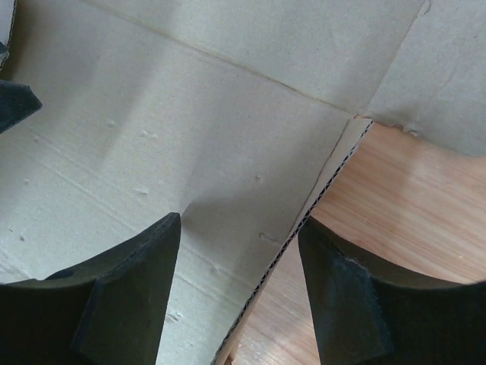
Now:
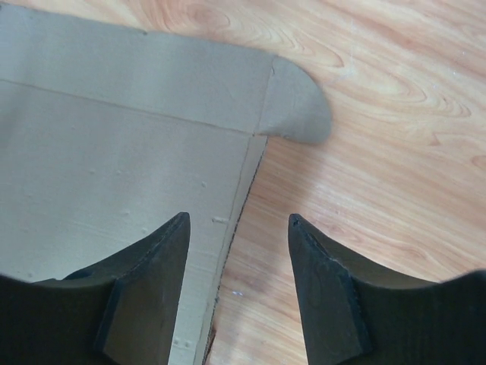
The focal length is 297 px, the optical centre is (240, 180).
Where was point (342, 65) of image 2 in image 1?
out of view
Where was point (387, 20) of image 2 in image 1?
out of view
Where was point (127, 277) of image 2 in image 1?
on the gripper
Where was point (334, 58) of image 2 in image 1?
out of view
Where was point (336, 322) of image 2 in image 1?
on the gripper
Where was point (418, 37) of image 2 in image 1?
out of view
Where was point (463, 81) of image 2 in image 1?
out of view
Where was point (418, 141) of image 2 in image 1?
out of view
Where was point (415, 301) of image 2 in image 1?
on the gripper
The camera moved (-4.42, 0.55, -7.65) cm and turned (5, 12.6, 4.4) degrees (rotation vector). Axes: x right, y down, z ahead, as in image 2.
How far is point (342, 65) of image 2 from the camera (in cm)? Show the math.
Match in image 1: out of view, so can't triangulate
Depth ~ 21.2 cm
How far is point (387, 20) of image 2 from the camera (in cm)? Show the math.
Match in image 1: out of view, so can't triangulate
Depth ~ 20.2 cm
